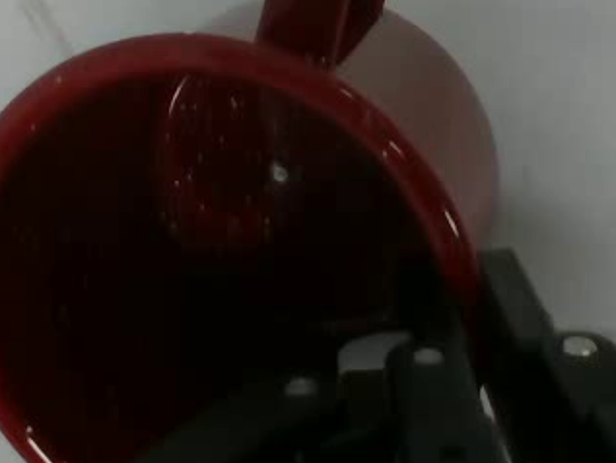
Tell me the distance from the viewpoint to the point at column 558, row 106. Depth: 270 mm.
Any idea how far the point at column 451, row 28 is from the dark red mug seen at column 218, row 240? They're about 76 mm apart.
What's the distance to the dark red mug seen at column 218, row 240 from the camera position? I'd say 259 mm.
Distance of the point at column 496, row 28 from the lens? Estimated at 274 mm.
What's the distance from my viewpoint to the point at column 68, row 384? 226 mm.
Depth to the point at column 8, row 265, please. 214 mm, roughly.
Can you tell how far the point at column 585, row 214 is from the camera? Its depth is about 270 mm.
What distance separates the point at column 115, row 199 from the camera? It's roughly 244 mm from the lens.
